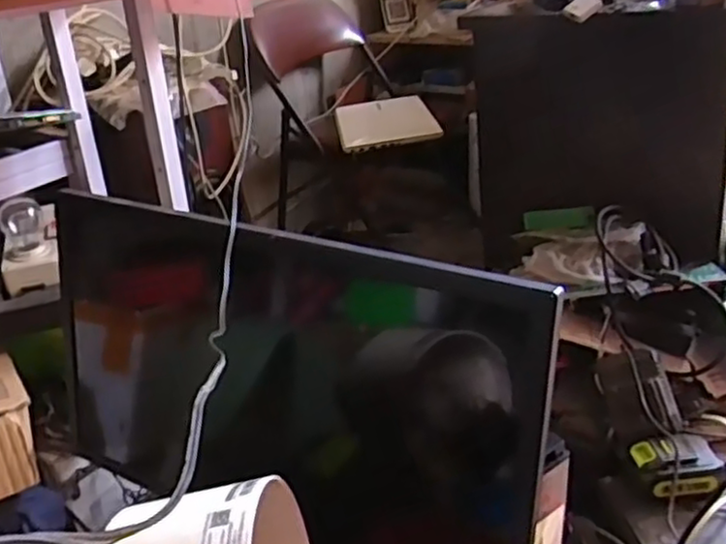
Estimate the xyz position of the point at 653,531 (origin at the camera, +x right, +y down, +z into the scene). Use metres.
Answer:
(0.398, 0.354, 0.993)

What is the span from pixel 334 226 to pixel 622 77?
105.3cm

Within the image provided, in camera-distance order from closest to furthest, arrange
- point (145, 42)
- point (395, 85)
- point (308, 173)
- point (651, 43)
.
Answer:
point (145, 42)
point (651, 43)
point (308, 173)
point (395, 85)

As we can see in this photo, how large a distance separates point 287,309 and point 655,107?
990 mm

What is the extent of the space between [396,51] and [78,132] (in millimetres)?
1379

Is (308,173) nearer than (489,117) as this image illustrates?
No

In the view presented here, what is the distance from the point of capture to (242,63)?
170.3 centimetres

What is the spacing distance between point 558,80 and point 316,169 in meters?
0.89

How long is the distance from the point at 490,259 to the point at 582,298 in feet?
1.11

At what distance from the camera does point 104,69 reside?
1.26 metres

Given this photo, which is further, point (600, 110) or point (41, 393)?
point (600, 110)

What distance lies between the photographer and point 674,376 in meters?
1.15

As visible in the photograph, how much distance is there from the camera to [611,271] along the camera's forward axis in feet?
3.88

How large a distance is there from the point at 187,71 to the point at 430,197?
42.63 inches

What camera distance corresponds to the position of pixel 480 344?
0.77 meters

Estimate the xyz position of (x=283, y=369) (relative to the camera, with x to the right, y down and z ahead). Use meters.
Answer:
(-0.150, 0.181, 1.314)

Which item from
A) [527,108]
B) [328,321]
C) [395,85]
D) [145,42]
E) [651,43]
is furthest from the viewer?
[395,85]

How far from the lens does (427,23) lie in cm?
220.4

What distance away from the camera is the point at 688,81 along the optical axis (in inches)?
47.69

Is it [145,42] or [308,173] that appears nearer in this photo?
[145,42]

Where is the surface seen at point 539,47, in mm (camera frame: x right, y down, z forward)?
(353, -450, 1364)

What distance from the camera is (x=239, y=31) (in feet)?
5.51

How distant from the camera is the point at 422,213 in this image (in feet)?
7.20
